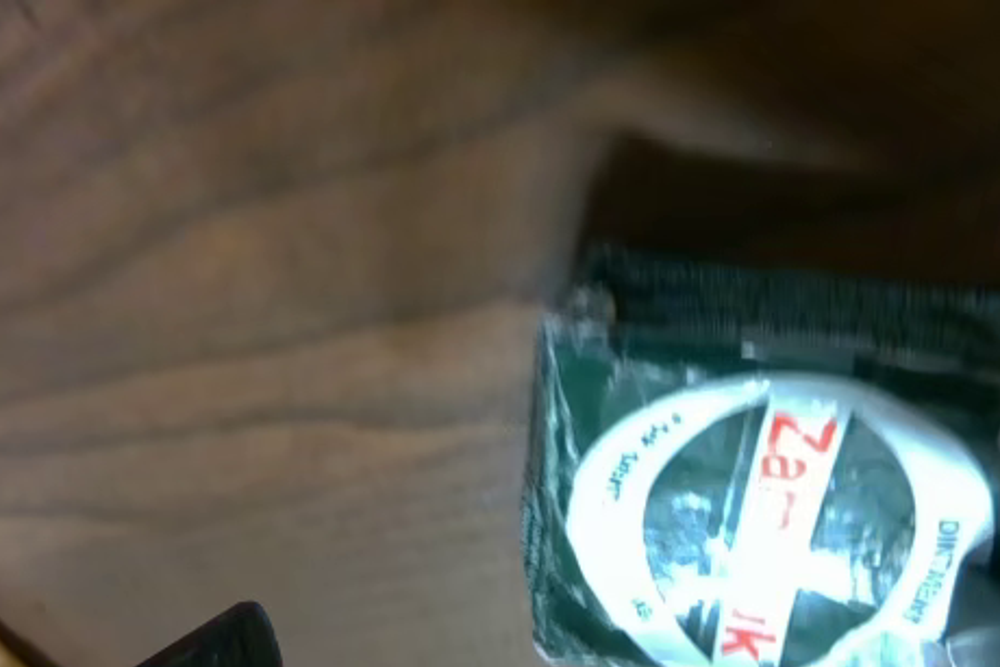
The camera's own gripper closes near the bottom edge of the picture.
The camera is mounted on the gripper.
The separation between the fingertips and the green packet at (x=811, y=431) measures 0.041 meters.
